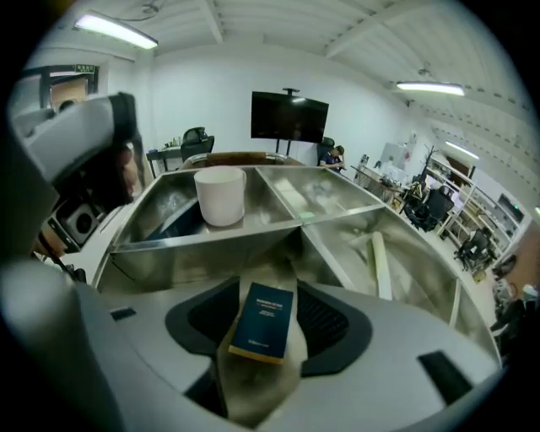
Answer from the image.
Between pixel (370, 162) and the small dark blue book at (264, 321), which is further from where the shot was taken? pixel (370, 162)
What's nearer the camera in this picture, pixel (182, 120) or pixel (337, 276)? pixel (337, 276)
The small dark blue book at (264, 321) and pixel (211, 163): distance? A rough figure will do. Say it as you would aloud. twenty-four inches
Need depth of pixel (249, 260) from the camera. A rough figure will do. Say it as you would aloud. seven inches
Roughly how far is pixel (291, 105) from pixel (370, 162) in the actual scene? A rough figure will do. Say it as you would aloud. ninety-five inches
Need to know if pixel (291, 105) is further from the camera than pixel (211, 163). yes
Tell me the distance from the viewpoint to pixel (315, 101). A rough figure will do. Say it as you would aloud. sixty-three inches
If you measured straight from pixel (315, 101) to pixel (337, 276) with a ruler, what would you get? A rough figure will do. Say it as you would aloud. ninety-nine inches
